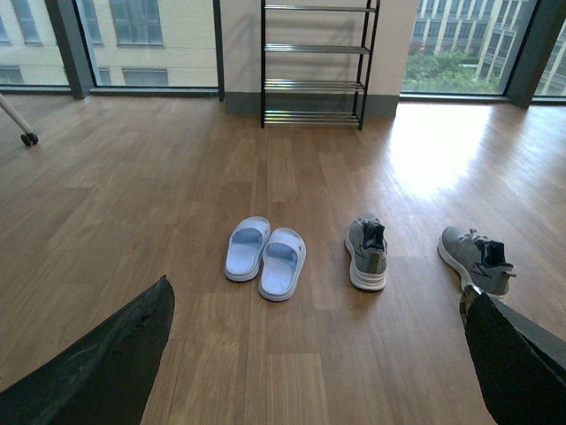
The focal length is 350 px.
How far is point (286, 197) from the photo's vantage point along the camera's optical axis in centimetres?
115.1

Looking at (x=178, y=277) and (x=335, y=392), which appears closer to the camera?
(x=335, y=392)

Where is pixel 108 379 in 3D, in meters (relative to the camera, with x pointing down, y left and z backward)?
(0.032, 0.035, -0.070)

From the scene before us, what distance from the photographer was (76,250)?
904 millimetres

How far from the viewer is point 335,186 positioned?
4.020 ft

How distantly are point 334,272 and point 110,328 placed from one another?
0.805 m

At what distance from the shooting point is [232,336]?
69.4 centimetres

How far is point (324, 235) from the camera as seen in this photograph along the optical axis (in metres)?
0.979

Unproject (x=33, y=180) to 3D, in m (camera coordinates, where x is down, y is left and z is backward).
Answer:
(-0.131, 0.876, -1.227)

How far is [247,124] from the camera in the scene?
5.827 feet

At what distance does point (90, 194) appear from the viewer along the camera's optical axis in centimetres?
114.5

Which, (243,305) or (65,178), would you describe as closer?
(243,305)

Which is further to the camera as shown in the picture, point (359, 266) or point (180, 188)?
point (180, 188)

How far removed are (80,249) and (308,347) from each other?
637 millimetres

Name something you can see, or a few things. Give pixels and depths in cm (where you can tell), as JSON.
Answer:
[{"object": "wheeled leg", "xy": [30, 139], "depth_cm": 148.9}, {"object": "black shoe rack", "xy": [314, 63]}]

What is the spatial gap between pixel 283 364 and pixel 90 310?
1.371ft

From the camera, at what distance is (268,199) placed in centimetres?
113.8

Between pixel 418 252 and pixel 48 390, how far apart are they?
37.55 inches
